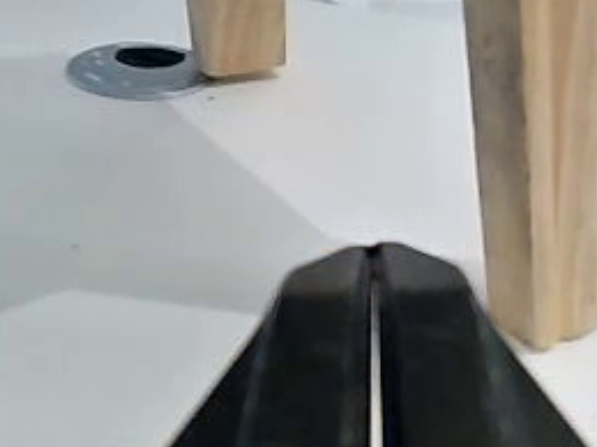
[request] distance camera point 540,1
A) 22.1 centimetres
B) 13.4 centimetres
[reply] B) 13.4 centimetres
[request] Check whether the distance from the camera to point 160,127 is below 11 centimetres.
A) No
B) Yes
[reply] A) No
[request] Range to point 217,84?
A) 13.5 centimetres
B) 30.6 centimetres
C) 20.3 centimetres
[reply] B) 30.6 centimetres
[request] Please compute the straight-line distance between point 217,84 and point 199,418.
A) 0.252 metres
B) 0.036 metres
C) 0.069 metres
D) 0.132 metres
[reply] A) 0.252 metres
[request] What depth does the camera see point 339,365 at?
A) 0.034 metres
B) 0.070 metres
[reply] B) 0.070 metres
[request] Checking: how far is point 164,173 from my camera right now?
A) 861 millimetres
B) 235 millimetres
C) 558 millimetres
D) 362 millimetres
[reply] B) 235 millimetres
